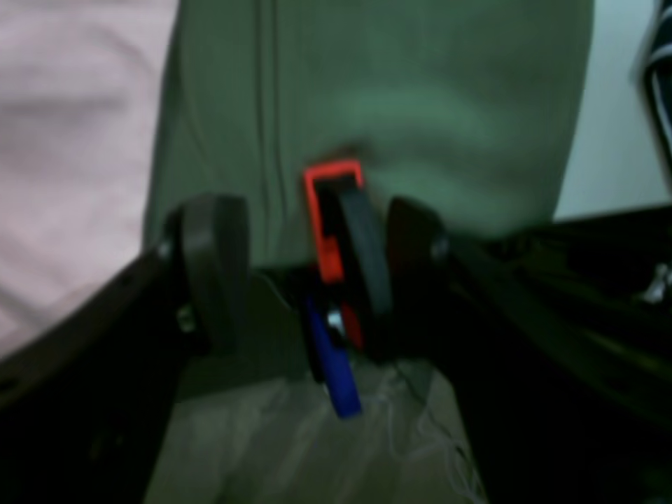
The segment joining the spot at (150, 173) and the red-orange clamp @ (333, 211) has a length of 3.1 inches.
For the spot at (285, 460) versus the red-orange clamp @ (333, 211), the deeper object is the spot at (285, 460).
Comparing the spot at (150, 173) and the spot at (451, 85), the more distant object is the spot at (451, 85).
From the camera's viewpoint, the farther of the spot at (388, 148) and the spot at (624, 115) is the spot at (624, 115).
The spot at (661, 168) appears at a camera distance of 10.8 inches.
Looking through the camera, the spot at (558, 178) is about 9.0 inches away.
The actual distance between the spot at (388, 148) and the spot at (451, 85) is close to 1.8 inches.
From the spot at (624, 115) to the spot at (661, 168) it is 2.1 inches.
